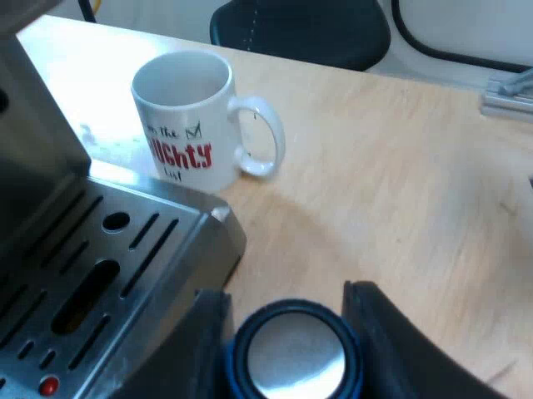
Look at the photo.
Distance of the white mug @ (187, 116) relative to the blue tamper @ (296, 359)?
30.8 cm

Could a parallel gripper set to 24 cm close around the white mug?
Yep

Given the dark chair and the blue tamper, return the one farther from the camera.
The dark chair

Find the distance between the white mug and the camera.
37.8 cm

